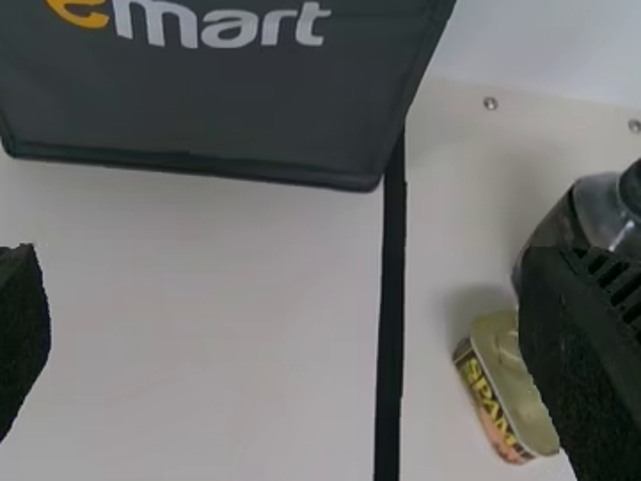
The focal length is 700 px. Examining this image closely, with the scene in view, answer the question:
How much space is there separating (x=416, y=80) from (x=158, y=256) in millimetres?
227

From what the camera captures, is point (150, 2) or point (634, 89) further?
point (634, 89)

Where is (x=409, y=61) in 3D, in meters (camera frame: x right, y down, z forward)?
(0.054, -0.108, 0.416)

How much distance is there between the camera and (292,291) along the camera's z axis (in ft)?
1.709

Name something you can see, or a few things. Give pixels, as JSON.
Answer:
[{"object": "gold-lidded tin", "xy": [522, 389]}]

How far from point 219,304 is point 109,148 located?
14.2 cm

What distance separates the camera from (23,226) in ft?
1.689

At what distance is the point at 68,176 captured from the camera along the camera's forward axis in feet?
1.762

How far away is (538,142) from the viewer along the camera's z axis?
61.5cm

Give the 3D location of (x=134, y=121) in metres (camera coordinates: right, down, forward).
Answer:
(-0.127, -0.082, 0.478)

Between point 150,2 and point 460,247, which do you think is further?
point 460,247

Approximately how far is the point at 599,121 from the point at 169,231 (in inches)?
15.73

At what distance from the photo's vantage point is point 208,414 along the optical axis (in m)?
0.474

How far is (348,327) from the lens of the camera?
0.515 m

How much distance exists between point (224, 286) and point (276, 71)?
17.2cm

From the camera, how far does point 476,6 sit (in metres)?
0.552

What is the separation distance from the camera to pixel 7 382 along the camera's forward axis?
0.334 ft

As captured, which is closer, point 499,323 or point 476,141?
point 499,323
